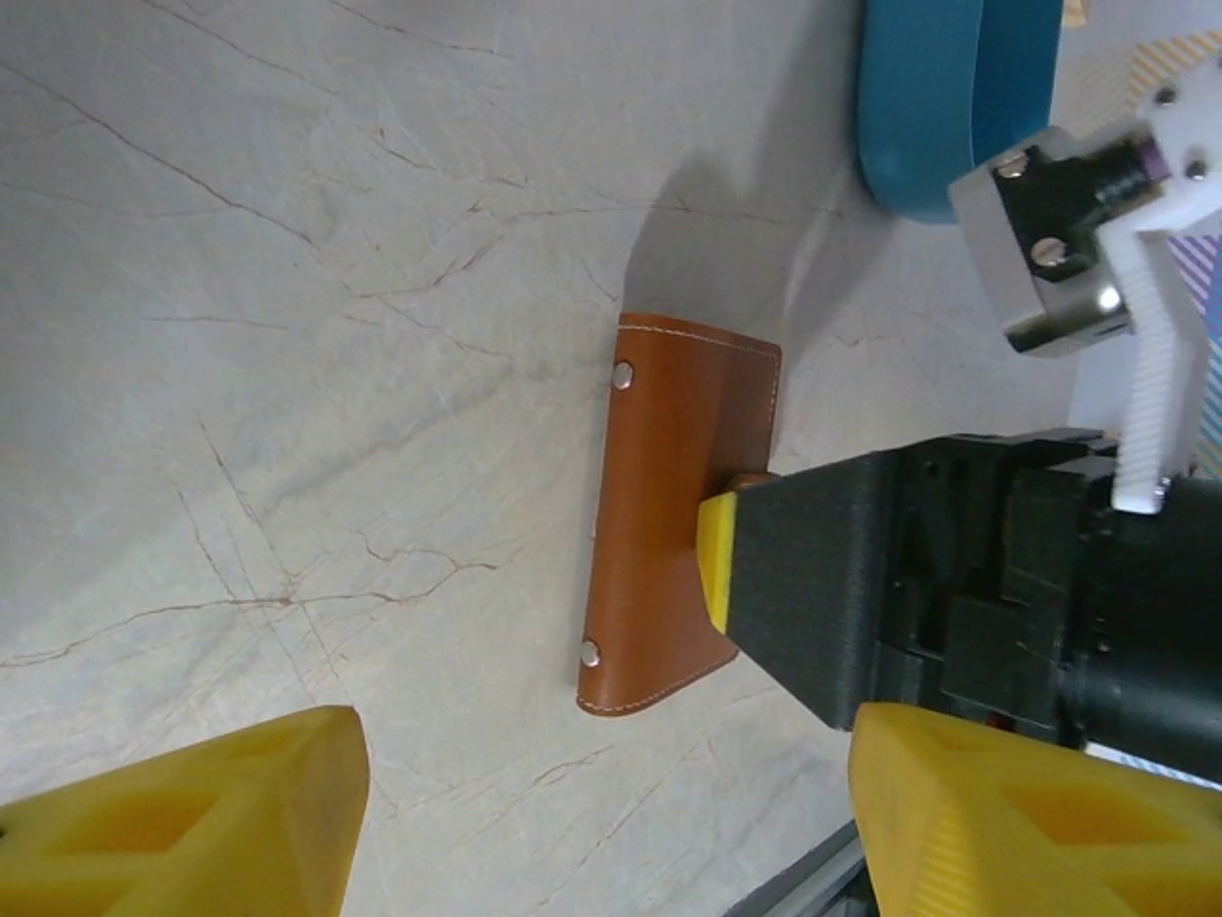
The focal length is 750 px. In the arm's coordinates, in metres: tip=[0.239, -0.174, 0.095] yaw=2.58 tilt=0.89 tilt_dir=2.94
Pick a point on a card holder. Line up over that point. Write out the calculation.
Card holder: at (678, 507)
Where the gripper would land: (292, 600)
Gap right in the image ≈ 0.100 m
Gap up in the image ≈ 0.003 m
Image right, in the arm's axes = (cos(yaw), sin(yaw)) = (cos(2.58), sin(2.58)) = (-0.846, 0.533)
Image up, in the arm's axes = (-sin(yaw), cos(yaw)) = (-0.533, -0.846)
Move = gap right · image right + gap up · image up = 0.100 · (-0.846, 0.533) + 0.003 · (-0.533, -0.846) = (-0.086, 0.051) m
New position = tip + move = (0.239, -0.174) + (-0.086, 0.051) = (0.153, -0.123) m
Length of the move = √((-0.086)² + 0.051²) = 0.100 m
Lined up before moving (within 0.02 m)? 0.100 ≥ 0.02, so no
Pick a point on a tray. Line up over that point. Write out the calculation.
Tray: at (927, 98)
Where the gripper would land: (292, 600)
Gap right in the image ≈ 0.210 m
Gap up in the image ≈ 0.126 m
Image right, in the arm's axes = (cos(yaw), sin(yaw)) = (cos(2.58), sin(2.58)) = (-0.846, 0.533)
Image up, in the arm's axes = (-sin(yaw), cos(yaw)) = (-0.533, -0.846)
Move = gap right · image right + gap up · image up = 0.210 · (-0.846, 0.533) + 0.126 · (-0.533, -0.846) = (-0.245, 0.005) m
New position = tip + move = (0.239, -0.174) + (-0.245, 0.005) = (-0.006, -0.169) m
Length of the move = √((-0.245)² + 0.005²) = 0.245 m
Lined up before moving (within 0.02 m)? 0.245 ≥ 0.02, so no
